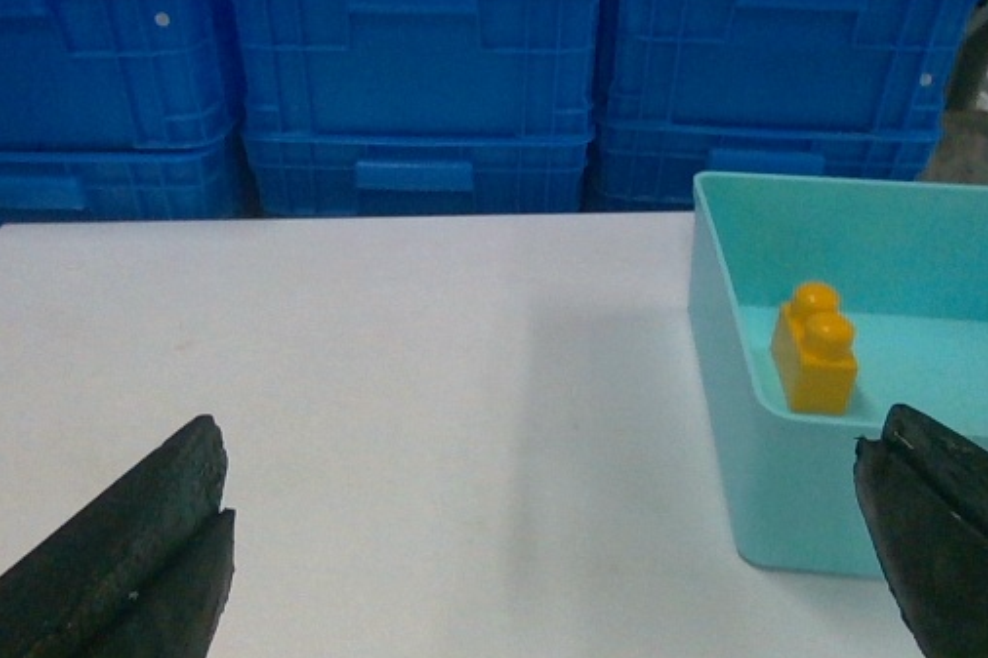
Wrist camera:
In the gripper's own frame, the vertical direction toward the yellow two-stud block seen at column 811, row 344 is down.
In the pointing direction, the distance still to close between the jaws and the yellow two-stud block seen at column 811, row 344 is 11 inches.
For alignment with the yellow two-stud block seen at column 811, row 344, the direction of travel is right.
